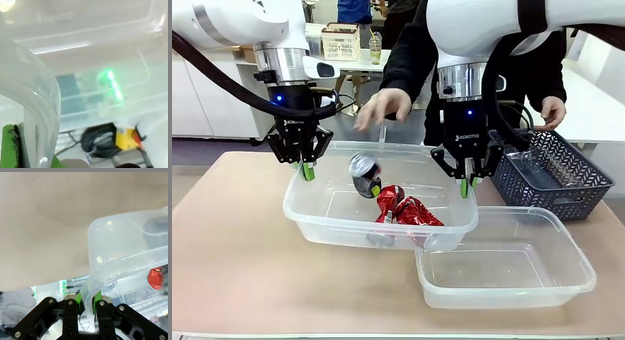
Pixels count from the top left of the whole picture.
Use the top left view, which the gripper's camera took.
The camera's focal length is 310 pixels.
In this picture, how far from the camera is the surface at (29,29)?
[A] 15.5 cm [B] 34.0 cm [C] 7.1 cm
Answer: [B] 34.0 cm
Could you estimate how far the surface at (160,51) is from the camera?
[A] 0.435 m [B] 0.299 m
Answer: [A] 0.435 m
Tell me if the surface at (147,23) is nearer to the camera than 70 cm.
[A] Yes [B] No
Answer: [A] Yes
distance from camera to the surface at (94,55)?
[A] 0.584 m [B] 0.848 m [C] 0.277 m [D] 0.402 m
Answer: [D] 0.402 m
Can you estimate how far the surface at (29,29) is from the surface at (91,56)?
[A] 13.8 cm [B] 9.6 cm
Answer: [B] 9.6 cm
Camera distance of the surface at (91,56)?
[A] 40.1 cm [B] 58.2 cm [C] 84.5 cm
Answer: [A] 40.1 cm
